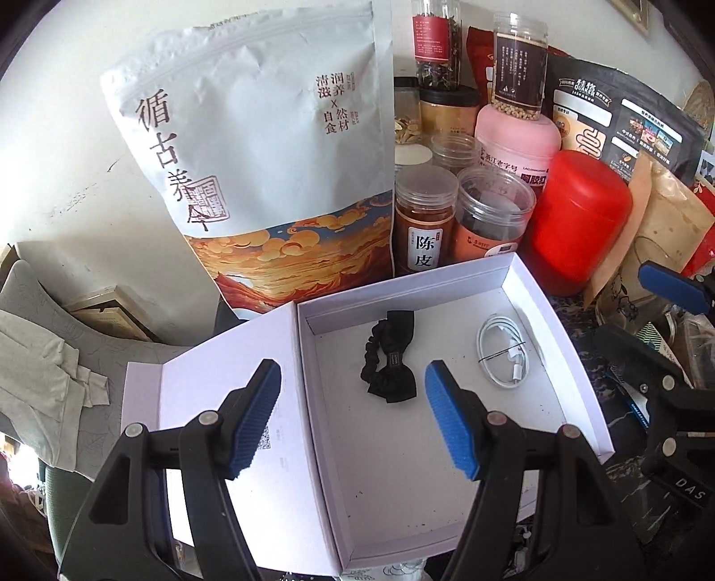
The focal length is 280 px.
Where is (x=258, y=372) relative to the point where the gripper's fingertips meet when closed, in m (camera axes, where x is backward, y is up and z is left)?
(0.028, 0.001, 0.038)

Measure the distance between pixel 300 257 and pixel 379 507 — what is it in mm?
219

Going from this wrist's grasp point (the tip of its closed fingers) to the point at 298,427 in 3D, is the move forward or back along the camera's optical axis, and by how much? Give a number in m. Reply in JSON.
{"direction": "forward", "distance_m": 0.042}

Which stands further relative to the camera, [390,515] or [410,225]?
[410,225]

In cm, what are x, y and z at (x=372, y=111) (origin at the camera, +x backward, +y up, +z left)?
(-15.0, 11.3, -1.2)

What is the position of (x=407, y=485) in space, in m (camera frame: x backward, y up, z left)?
(-0.183, -0.164, -0.045)

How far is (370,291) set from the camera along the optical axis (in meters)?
0.248

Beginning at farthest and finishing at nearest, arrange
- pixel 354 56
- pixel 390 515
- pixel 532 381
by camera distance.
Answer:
pixel 532 381
pixel 390 515
pixel 354 56

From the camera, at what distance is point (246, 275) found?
22.6 cm

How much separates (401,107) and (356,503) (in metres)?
0.394

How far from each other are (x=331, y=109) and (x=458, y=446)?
17.9 centimetres

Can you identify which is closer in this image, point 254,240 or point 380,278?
point 254,240

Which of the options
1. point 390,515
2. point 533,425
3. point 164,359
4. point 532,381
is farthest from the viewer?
point 164,359

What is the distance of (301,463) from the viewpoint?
0.515 ft

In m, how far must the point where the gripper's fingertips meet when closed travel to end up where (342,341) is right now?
0.144

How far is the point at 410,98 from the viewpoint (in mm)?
252

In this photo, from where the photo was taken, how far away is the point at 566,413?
0.183 m

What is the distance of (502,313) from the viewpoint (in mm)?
266

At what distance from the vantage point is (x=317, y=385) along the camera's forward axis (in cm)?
23.0

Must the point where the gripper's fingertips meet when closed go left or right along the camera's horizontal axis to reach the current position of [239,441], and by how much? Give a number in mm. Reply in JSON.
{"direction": "left", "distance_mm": 34}

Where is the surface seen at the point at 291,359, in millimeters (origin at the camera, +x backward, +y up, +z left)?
(-206, -56, 49)

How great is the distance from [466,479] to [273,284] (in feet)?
0.789

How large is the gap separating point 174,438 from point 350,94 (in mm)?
190

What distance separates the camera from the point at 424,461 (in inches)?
7.63

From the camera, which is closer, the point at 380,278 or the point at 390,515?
the point at 390,515

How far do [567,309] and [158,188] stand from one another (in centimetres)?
43.8

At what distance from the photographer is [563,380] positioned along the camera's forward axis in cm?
19.0
